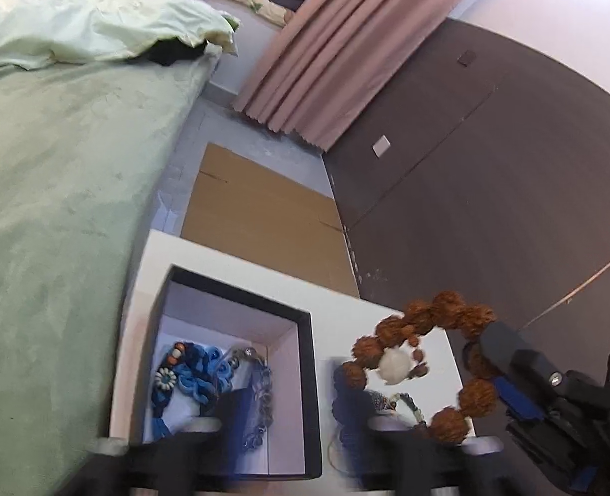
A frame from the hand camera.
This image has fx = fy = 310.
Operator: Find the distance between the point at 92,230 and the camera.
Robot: around 21.5 cm
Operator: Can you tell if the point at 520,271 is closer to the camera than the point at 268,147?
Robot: yes
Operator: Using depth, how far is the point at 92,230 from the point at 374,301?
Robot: around 100.4 cm
